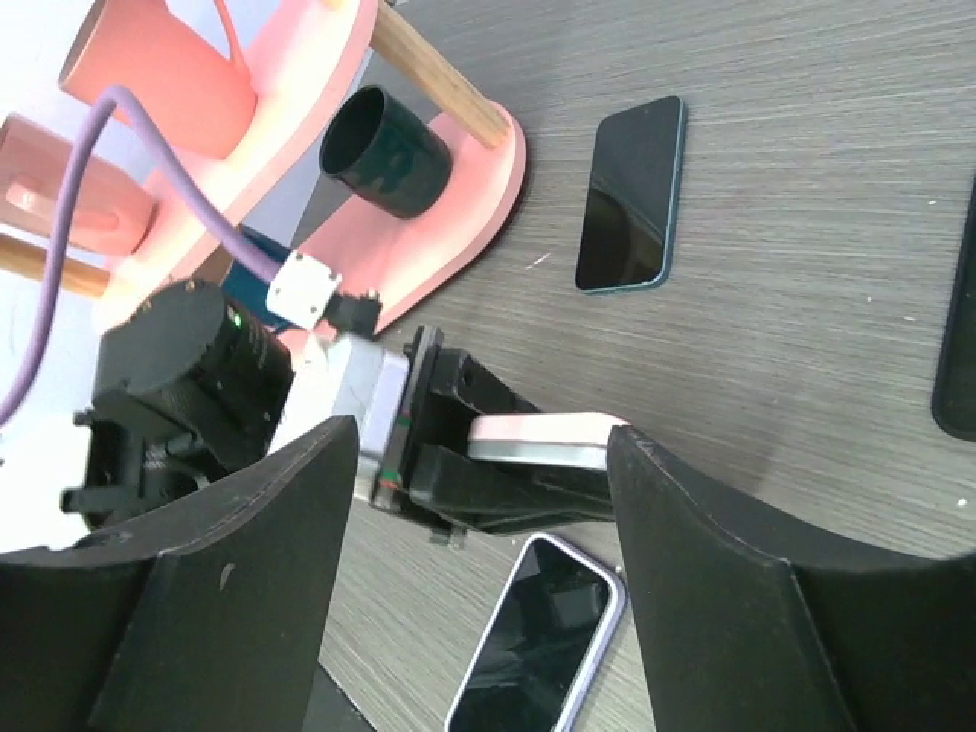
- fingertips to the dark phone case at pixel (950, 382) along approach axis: 87 mm
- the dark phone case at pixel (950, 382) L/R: right
